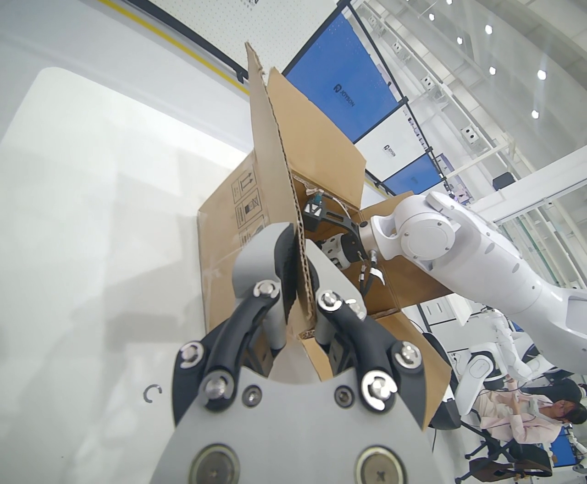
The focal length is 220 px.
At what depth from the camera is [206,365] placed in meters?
0.066

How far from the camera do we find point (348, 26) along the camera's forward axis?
6.139 ft

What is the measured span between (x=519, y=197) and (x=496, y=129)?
197.6 centimetres

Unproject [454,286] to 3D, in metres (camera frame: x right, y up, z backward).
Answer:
(0.241, -0.069, -0.335)

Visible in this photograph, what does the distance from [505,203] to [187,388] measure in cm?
604.5

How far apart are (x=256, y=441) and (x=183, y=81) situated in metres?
2.045

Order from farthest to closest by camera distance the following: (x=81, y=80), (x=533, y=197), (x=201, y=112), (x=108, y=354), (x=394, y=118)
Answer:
1. (x=533, y=197)
2. (x=394, y=118)
3. (x=201, y=112)
4. (x=81, y=80)
5. (x=108, y=354)

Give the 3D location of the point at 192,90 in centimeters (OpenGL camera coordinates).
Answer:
(-76.8, 108.9, -151.6)

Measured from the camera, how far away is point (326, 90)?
239.5 cm

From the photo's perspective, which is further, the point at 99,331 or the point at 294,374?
the point at 294,374

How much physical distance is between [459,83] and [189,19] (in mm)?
6311

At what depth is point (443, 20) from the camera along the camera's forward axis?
435.1 centimetres

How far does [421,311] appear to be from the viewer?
2781mm

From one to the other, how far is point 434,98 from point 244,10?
5249 mm

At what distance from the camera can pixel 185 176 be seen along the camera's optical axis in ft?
1.298

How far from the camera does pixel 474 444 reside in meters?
2.422

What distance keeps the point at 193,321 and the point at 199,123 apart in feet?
5.039

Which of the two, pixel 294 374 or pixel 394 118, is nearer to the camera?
pixel 294 374

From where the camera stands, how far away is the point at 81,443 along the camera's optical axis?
0.174 m

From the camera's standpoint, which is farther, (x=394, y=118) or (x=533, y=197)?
(x=533, y=197)

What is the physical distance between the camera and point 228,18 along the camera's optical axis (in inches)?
65.32

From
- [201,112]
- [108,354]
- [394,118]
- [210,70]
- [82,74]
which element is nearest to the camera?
[108,354]

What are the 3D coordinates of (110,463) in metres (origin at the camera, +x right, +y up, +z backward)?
(-0.177, -0.207, -0.181)
